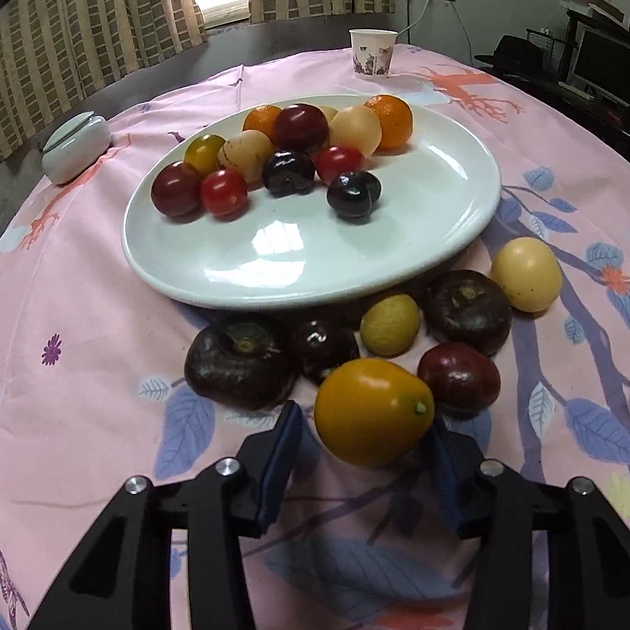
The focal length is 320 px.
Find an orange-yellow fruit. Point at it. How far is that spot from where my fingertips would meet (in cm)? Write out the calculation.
Where the fingertips would meet: at (357, 408), depth ≈ 13.1 cm
Orange-yellow fruit: at (374, 409), depth ≈ 9.2 cm
Forward = object depth - fingertip depth = 9.2 - 13.1 = -3.9 cm
Right of the fingertips ≈ 0.5 cm
Down from the fingertips ≈ -1.0 cm
Straight-line distance = sqrt(forward^2 + right^2 + down^2) = sqrt((-3.9)^2 + 0.5^2 + (-1.0)^2) = 4.1 cm
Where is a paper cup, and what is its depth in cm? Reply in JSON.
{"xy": [365, 59], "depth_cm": 34.3}
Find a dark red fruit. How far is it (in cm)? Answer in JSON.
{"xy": [176, 190], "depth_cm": 16.8}
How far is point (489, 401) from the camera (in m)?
0.110
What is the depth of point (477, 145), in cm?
18.9
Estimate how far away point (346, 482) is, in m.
0.110
